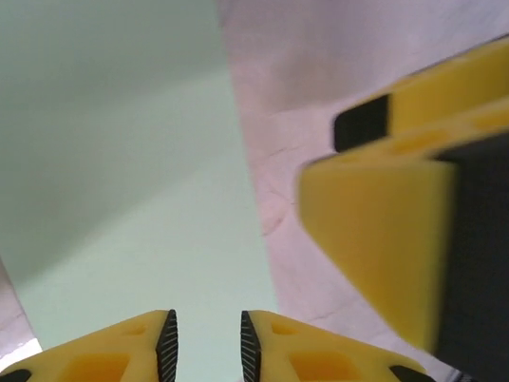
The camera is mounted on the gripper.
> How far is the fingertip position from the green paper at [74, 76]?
Around 0.080 m to the green paper at [74, 76].
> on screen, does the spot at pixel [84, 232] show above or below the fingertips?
The spot at pixel [84, 232] appears above the fingertips in the photo.
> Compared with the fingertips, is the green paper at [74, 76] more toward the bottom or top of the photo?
The green paper at [74, 76] is closer to the top edge than the fingertips.
